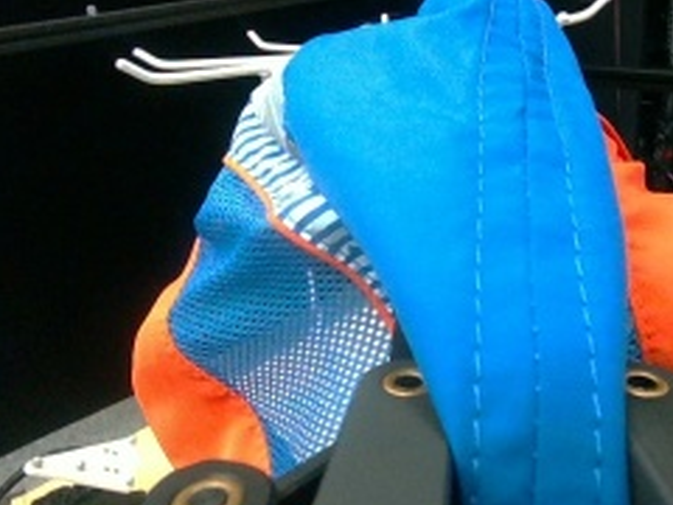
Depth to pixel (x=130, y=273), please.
4.9 feet
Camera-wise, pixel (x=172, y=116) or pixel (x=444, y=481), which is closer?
pixel (x=444, y=481)
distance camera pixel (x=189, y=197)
4.9 feet
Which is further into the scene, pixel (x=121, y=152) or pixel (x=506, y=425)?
pixel (x=121, y=152)
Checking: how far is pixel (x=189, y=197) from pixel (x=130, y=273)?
0.7 feet
